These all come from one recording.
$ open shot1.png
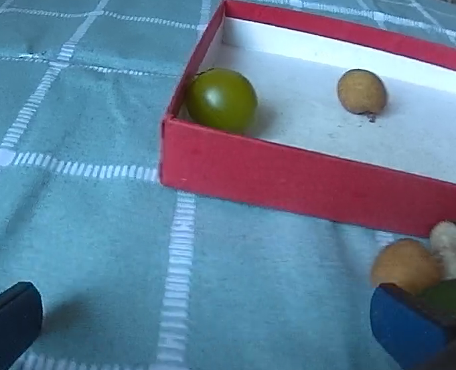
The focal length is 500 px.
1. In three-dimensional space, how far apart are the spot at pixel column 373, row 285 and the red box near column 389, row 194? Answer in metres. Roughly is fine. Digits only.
0.04
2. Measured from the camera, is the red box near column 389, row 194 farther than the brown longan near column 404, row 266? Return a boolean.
True
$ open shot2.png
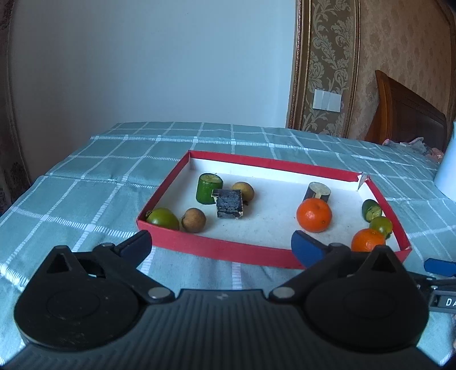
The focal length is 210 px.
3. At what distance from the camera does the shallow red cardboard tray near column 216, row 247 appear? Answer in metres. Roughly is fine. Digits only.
0.19
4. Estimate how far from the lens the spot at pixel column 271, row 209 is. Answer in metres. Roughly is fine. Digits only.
0.28
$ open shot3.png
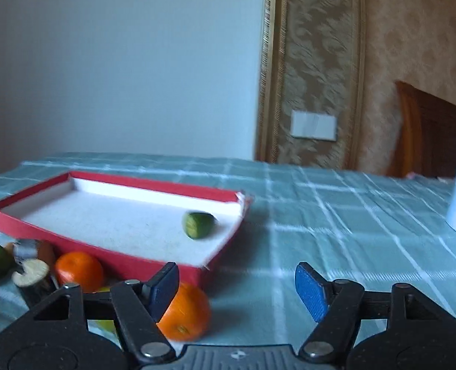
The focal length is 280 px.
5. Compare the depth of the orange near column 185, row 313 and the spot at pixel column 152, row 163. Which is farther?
spot at pixel column 152, row 163
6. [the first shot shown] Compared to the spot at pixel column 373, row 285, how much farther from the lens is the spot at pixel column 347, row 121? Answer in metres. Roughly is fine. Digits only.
0.11
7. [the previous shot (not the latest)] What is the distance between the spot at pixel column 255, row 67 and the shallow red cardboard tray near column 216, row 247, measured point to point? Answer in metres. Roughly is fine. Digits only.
0.80
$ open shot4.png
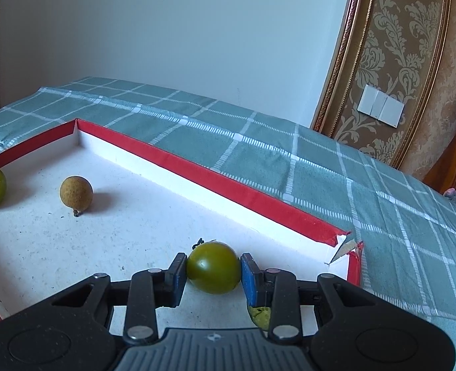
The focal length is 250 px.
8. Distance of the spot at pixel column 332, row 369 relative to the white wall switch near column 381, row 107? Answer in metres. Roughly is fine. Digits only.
0.82
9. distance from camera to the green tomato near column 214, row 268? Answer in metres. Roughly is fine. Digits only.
0.13
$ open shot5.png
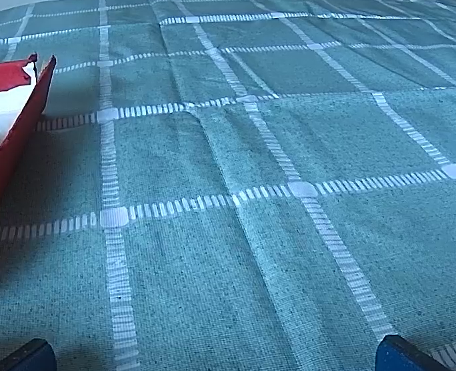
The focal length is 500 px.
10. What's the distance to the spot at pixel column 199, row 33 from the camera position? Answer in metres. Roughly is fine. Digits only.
0.45
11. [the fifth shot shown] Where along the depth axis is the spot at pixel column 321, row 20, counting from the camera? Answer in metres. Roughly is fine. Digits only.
0.50
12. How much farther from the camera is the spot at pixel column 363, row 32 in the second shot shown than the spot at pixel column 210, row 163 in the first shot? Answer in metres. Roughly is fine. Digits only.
0.54
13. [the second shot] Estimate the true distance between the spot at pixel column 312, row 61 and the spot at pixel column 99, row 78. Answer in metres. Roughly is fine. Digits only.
0.87
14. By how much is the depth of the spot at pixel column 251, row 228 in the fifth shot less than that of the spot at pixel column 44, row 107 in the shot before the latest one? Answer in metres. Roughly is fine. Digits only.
0.14
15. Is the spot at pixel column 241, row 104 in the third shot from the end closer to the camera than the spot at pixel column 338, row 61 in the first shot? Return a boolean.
False
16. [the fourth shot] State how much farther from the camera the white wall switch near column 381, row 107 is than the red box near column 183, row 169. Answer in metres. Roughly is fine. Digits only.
0.43
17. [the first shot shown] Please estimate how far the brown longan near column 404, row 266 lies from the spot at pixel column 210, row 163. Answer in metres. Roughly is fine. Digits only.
0.09
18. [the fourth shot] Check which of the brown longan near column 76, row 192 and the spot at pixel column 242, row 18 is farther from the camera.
spot at pixel column 242, row 18
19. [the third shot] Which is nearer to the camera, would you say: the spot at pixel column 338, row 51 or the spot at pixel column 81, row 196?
spot at pixel column 81, row 196
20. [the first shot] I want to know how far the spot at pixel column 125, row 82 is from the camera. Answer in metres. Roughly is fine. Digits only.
0.29
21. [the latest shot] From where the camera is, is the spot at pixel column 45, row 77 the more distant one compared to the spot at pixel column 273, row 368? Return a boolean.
True
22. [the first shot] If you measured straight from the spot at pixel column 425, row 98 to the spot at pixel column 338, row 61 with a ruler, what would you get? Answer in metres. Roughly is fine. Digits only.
0.07
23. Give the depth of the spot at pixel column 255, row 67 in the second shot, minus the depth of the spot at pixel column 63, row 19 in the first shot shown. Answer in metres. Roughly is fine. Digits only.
0.41
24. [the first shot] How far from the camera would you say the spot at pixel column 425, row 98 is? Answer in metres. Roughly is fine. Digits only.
0.33
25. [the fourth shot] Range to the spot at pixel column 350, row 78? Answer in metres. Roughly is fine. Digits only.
0.61
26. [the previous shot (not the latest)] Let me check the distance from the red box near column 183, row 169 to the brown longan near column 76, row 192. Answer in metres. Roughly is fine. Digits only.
0.10
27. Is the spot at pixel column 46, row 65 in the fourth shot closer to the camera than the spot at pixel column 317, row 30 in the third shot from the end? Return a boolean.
True
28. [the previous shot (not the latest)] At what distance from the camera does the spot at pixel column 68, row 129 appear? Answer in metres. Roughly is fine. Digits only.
0.24
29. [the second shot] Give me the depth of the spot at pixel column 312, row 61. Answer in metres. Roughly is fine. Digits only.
0.74
